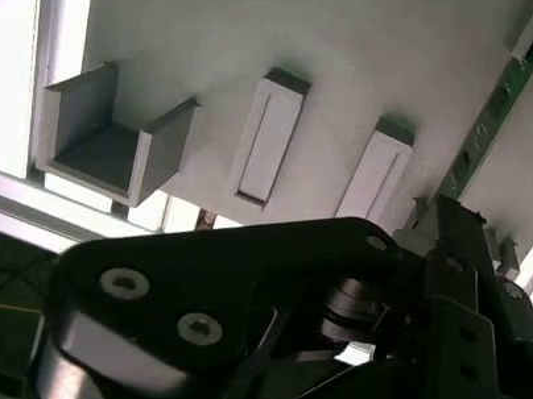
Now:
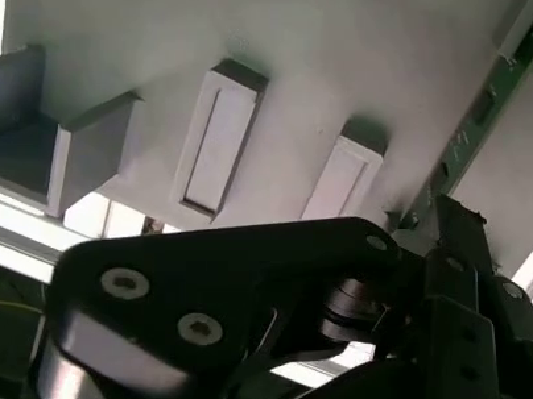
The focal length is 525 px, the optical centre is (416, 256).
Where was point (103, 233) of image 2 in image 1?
[161, 225]
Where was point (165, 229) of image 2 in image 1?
[217, 221]
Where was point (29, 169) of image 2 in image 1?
[111, 168]
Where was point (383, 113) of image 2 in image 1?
[411, 110]
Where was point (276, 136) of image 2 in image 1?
[317, 133]
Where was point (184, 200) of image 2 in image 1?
[238, 193]
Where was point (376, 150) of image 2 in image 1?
[406, 142]
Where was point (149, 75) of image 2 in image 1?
[206, 83]
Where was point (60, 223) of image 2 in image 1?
[124, 217]
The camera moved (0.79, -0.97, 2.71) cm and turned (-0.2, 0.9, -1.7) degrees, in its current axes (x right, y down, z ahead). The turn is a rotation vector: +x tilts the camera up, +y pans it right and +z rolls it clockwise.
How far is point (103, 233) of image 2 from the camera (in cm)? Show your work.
Match in image 1: (161, 225)
Lens distortion: small
Corrected for the turn = (161, 225) rotated by (0.2, -0.9, 1.7) degrees = (152, 215)
Disparity in x = 152 - 103 = 49 px
Pixels from centre = 152 - 416 = -264 px
Depth = (focal length * move right - pixels from centre * move ahead) / disparity = (525 * 0.79 - (-264) * 2.71) / 49 = (414.75 - (-715.44)) / 49 = 1130.19 / 49 = 23.1 cm
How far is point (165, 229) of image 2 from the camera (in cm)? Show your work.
Match in image 1: (217, 221)
Lens distortion: small
Corrected for the turn = (217, 221) rotated by (0.2, -0.9, 1.7) degrees = (209, 213)
Disparity in x = 209 - 165 = 44 px
Pixels from centre = 209 - 416 = -207 px
Depth = (focal length * move right - pixels from centre * move ahead) / disparity = (525 * 0.79 - (-207) * 2.71) / 44 = (414.75 - (-560.97)) / 44 = 975.72 / 44 = 22.2 cm
